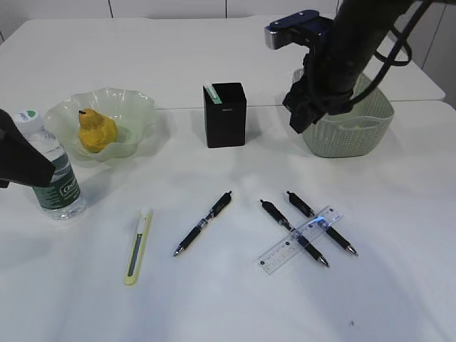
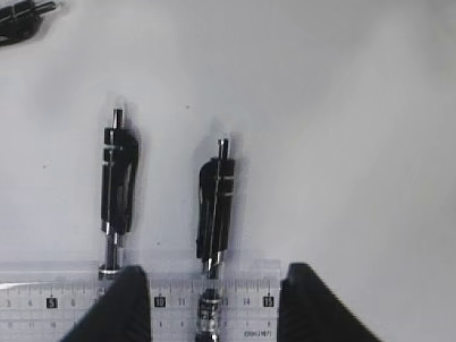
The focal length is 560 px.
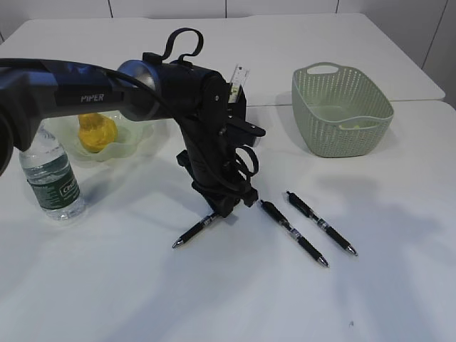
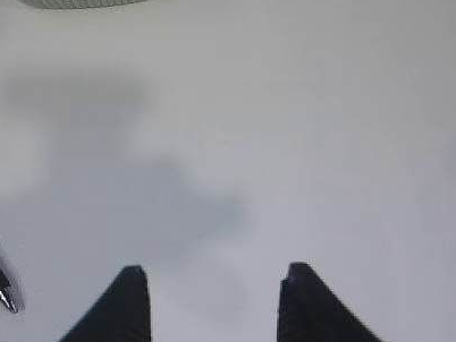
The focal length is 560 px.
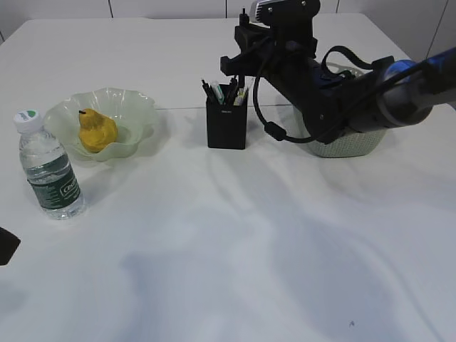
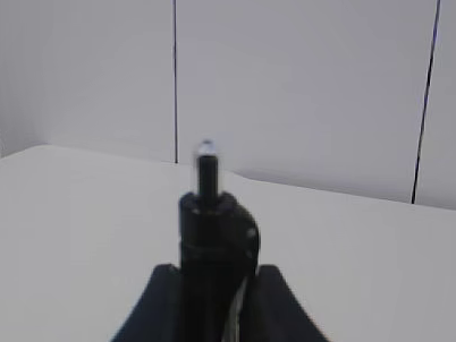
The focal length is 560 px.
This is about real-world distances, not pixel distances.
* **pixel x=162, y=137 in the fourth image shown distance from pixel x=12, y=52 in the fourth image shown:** 12.6 centimetres
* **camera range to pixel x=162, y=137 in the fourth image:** 38.7 centimetres
